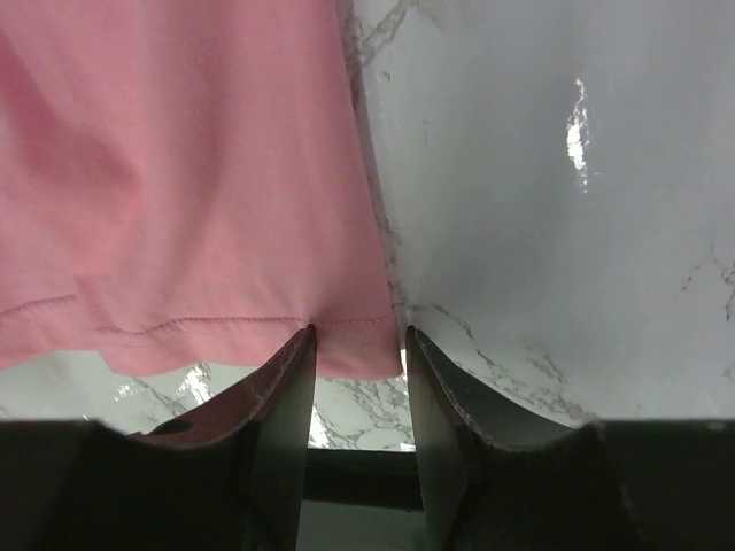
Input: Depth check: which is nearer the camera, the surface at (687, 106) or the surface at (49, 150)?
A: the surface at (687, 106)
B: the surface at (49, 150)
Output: A
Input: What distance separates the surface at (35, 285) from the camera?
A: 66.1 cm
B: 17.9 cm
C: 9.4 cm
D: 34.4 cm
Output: B
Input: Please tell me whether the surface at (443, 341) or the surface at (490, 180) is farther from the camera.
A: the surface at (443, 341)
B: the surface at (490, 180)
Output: A
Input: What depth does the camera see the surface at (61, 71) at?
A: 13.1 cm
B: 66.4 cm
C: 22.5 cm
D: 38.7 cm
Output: A
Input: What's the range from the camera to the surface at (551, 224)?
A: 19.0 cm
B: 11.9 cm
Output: B
